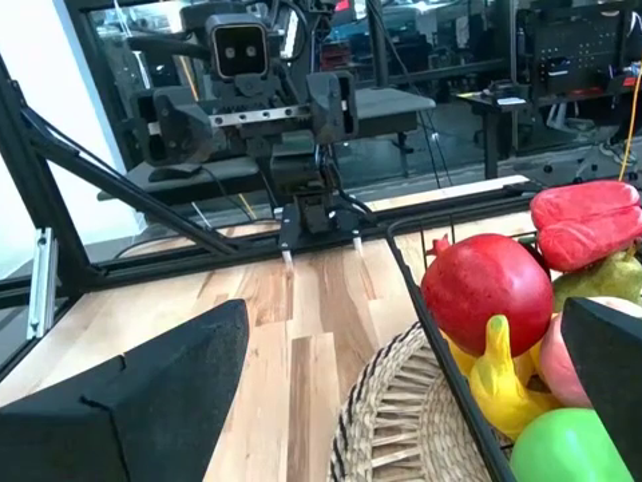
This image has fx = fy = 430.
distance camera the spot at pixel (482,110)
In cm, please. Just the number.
230.2
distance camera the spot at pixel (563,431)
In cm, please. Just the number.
18.7
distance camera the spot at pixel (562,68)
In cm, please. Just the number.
193.2
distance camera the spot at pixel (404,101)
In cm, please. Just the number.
105.6
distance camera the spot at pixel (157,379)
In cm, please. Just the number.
7.2
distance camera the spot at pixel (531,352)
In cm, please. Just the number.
26.7
